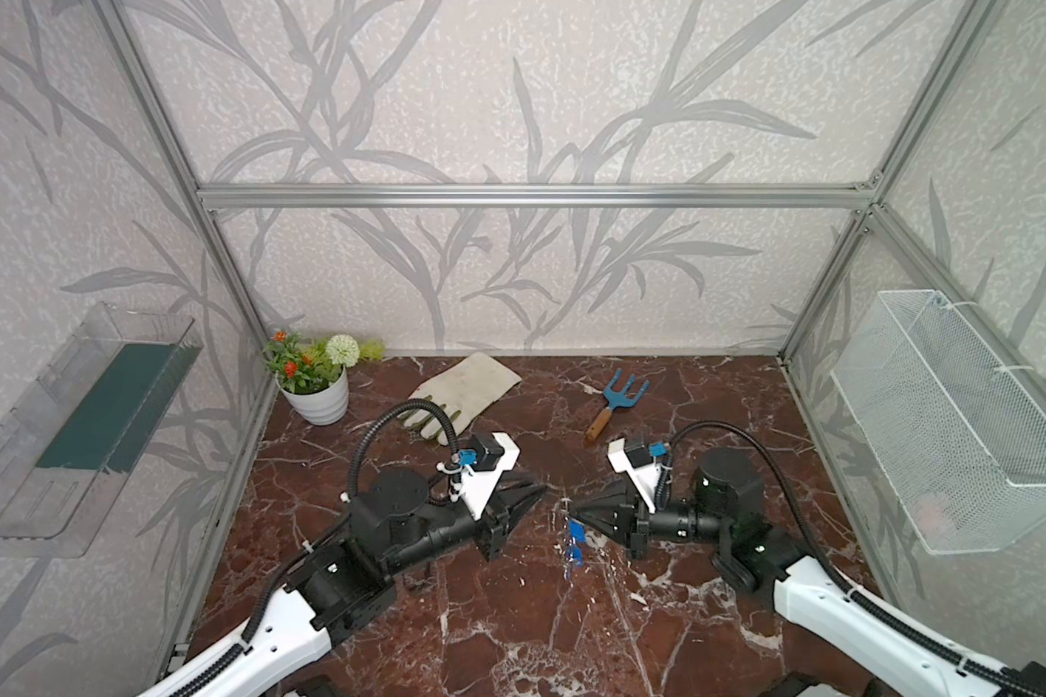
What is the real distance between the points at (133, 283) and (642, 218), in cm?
87.5
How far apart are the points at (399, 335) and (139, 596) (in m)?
0.693
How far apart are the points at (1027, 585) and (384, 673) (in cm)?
88.5
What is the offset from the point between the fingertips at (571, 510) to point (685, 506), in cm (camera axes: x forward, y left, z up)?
-5.3, -13.3, 1.6
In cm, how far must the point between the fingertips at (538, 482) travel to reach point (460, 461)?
15.1
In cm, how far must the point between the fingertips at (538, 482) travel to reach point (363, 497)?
23.0
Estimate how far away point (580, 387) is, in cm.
118.4
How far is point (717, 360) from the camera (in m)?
1.236
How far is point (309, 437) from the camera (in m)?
1.098
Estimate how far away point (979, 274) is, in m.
0.791
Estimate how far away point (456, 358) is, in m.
1.230
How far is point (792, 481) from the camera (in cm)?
103.4
